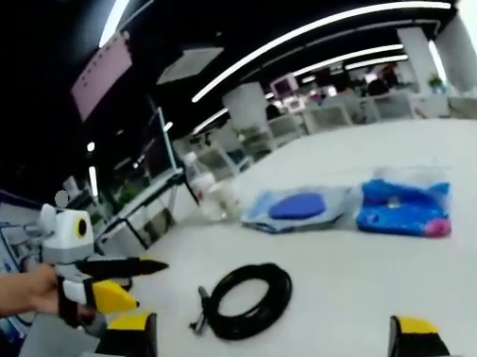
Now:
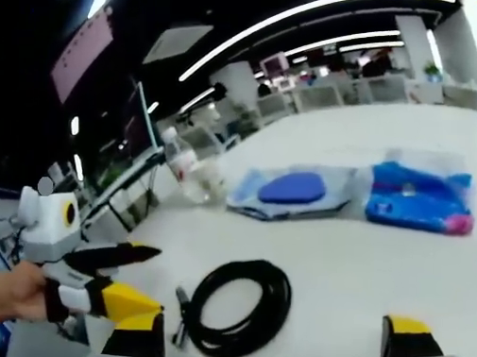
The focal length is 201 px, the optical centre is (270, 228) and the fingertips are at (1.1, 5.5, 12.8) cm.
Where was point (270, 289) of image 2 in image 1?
[275, 285]
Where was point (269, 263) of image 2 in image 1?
[276, 266]
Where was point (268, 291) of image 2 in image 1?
[273, 286]
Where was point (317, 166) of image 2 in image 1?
[320, 187]
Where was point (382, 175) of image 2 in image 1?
[369, 191]
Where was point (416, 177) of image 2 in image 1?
[399, 190]
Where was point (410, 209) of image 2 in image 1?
[394, 218]
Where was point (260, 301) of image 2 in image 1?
[266, 294]
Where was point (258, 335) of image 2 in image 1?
[264, 320]
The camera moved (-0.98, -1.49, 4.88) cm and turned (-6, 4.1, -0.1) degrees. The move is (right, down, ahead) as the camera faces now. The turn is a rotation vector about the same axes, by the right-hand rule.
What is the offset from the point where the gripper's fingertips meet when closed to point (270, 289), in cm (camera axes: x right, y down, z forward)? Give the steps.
Match in image 1: (275, 285)
Lens distortion: small
Without the rotation = (275, 285) rotated by (6, -4.1, 0.1) degrees = (261, 263)
Disparity in y = 263 - 289 = -26 px
Pixels from centre = 263 - 228 = 35 px
Depth = (focal length * move down - pixels from centre * move ahead) / disparity = (201 * (-1.49) - 35 * 4.88) / (-26) = (-299.49 - 170.8) / (-26) = -470.29 / (-26) = 18.1 cm
Right of the camera ≈ 0.0 cm
Down from the camera ≈ 5.7 cm
Offset = (right, down, depth) - fingertips = (0.0, 5.7, 18.1) - (1.1, 5.5, 12.8) = (-1.1, 0.2, 5.3) cm
Between the fingers? no
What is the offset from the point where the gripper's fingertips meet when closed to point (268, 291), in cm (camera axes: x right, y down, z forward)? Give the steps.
Match in image 1: (273, 286)
Lens distortion: small
Without the rotation = (273, 286) rotated by (6, -4.1, 0.1) degrees = (259, 264)
Disparity in y = 264 - 291 = -27 px
Pixels from centre = 264 - 228 = 36 px
Depth = (focal length * move down - pixels from centre * move ahead) / disparity = (201 * (-1.49) - 36 * 4.88) / (-27) = (-299.49 - 175.68) / (-27) = -475.17 / (-27) = 17.6 cm
Right of the camera ≈ -0.1 cm
Down from the camera ≈ 5.7 cm
Offset = (right, down, depth) - fingertips = (-0.1, 5.7, 17.6) - (1.1, 5.5, 12.8) = (-1.2, 0.2, 4.8) cm
Between the fingers? no
